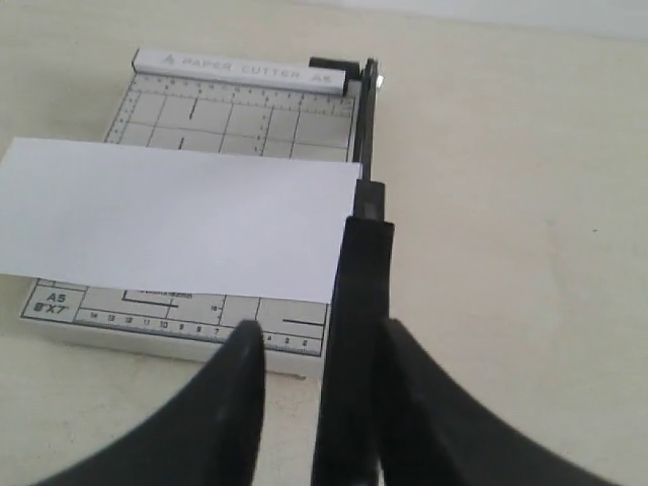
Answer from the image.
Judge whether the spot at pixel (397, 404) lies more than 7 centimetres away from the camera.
yes
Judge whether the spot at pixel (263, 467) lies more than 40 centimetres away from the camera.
no
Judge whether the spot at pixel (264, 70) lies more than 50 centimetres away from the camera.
no
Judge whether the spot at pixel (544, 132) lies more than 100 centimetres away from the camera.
no
